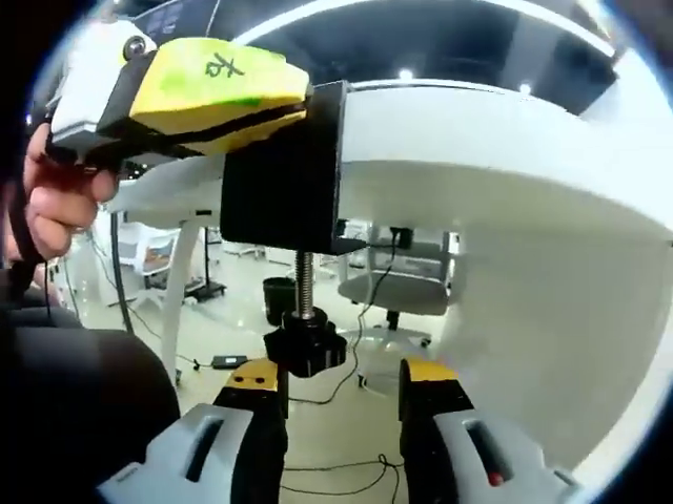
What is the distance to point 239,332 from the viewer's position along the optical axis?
1153 mm

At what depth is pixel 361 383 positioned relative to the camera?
84.3cm

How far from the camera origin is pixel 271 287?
129.0 cm

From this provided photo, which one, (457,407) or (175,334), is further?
(175,334)

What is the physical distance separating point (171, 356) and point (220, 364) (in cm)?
36.5

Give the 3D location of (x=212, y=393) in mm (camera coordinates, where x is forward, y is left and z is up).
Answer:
(628, 527, -557)

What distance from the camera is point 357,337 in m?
1.23

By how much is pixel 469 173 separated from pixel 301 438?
812mm

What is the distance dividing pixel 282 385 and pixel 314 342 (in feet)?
0.08

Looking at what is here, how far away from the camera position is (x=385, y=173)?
0.07 metres

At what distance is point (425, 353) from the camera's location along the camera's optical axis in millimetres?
1087

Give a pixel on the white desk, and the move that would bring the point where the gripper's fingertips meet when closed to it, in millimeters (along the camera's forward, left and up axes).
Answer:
(505, 137), offset (-88, -29, 85)

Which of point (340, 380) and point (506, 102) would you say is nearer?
point (506, 102)

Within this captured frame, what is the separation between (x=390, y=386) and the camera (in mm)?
832

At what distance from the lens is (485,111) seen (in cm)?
4.1

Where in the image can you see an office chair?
(398, 290)

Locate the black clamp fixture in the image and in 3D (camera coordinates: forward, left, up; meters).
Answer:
[279, 173], at (0.061, 0.020, 0.023)

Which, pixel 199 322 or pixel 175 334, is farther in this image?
pixel 199 322

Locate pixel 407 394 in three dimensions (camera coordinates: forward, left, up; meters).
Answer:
(0.068, -0.023, -0.052)

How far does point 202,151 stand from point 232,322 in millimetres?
1446
